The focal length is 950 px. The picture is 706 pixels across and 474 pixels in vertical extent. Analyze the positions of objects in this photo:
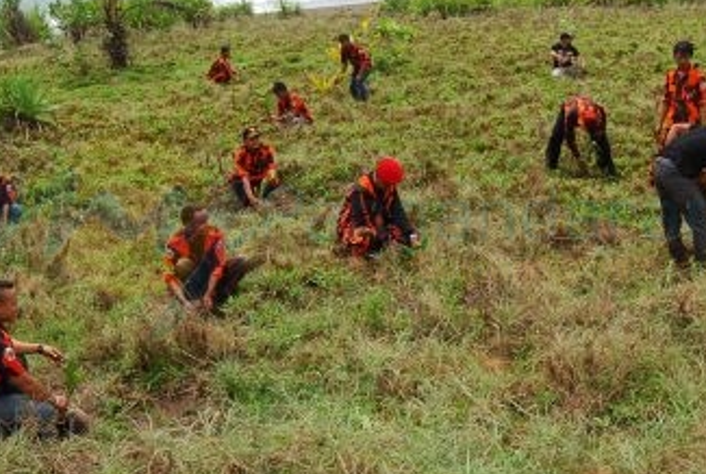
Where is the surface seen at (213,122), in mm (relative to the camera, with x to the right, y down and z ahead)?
(-1983, -1627, 13534)

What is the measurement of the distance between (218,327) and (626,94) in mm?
8405

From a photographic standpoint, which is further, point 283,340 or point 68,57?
point 68,57

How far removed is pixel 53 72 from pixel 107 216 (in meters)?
10.7

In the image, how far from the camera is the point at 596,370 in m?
5.46

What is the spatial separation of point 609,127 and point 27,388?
322 inches

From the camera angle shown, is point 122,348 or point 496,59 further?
point 496,59

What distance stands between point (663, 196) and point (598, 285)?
1051mm

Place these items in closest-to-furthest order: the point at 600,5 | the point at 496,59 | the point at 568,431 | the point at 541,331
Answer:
1. the point at 568,431
2. the point at 541,331
3. the point at 496,59
4. the point at 600,5

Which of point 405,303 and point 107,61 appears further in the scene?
point 107,61

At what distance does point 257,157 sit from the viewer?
10228 mm

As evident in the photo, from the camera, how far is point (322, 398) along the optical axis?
5511 millimetres

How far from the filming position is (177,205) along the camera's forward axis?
10.2m

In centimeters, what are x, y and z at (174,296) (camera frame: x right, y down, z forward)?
(-136, 45, 723)

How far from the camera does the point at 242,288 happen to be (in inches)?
294

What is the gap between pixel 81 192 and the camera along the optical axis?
34.9 feet

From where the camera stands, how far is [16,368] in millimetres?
5296

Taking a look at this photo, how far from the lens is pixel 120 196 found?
1040 cm

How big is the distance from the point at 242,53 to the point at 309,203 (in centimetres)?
1117

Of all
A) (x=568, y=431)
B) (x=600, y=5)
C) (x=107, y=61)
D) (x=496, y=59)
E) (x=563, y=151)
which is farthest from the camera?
(x=600, y=5)

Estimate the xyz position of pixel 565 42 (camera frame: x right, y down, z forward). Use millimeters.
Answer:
(3222, -2943, 14397)

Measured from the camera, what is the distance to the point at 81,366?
20.9ft

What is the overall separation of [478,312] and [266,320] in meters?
1.53
